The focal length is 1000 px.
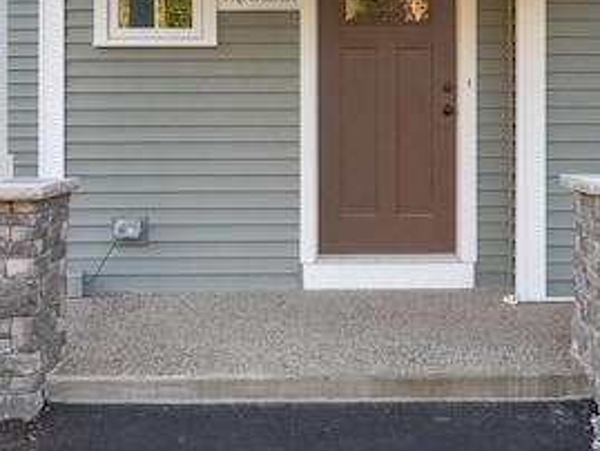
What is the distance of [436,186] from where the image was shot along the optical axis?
229 inches

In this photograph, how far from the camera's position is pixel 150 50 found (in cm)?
573

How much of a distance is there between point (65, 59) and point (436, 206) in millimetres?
2293

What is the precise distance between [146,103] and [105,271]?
3.23ft

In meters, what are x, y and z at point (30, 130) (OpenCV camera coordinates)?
(-1.57, -0.56, 5.91)

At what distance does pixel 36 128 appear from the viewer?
19.3 ft

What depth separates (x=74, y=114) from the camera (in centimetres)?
578

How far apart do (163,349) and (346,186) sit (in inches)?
68.5

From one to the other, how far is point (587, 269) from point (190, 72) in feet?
8.95

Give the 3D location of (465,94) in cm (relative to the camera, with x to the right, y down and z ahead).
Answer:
(95, -75, 565)

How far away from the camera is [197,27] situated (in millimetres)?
5693

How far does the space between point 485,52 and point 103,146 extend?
2.25 metres

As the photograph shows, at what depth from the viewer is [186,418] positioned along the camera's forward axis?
400 cm

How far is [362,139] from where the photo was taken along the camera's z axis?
5803 millimetres

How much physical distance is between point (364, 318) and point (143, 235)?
1510mm

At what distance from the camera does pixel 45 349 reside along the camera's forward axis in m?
4.13

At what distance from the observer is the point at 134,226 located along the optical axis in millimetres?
5774

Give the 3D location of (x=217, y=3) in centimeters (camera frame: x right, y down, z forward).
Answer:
(-47, -127, 566)
